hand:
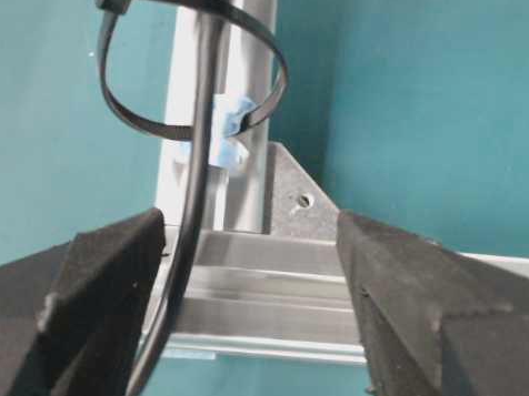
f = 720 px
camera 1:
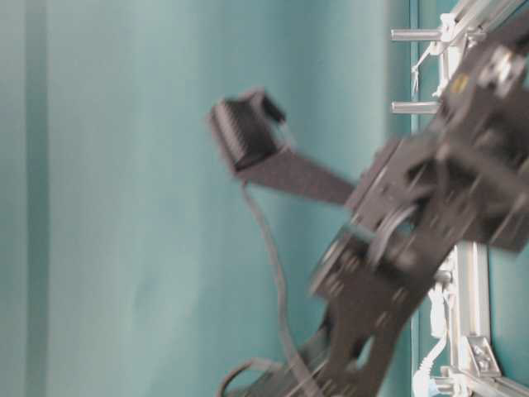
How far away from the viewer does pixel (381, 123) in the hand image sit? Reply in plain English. It's roughly 9.5 inches from the lens.
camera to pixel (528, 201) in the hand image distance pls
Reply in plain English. About 9.3 inches from the camera.
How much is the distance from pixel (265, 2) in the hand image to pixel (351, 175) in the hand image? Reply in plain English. Around 2.4 inches.
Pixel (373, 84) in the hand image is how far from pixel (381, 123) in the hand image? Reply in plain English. The distance is about 0.6 inches.
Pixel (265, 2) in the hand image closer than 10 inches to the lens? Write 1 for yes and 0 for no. 1
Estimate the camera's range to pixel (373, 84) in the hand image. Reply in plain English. Estimated at 9.7 inches.
